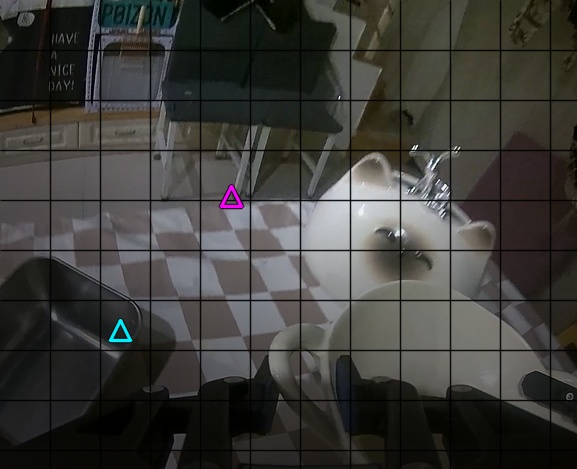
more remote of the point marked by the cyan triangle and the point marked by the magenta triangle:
point marked by the magenta triangle
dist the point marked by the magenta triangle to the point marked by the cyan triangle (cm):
149.4
